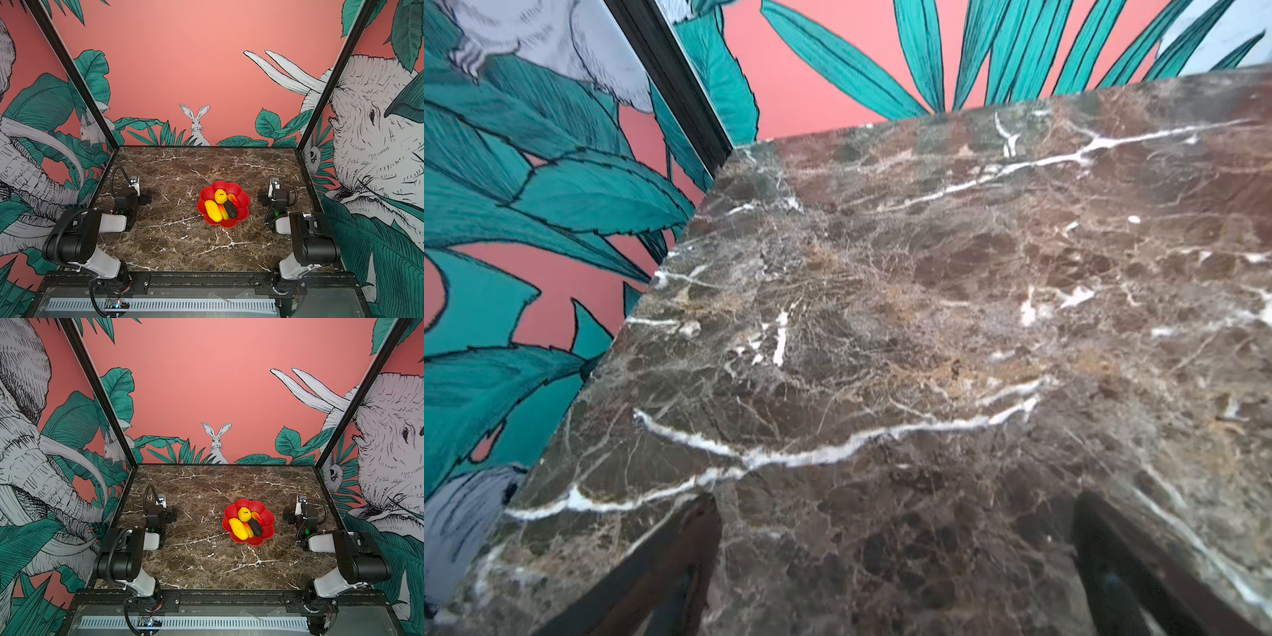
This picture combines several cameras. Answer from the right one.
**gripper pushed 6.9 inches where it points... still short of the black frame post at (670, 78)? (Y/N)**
Y

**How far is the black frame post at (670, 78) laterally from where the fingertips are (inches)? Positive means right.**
-8.7

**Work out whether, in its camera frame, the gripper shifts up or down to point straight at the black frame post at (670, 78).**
up

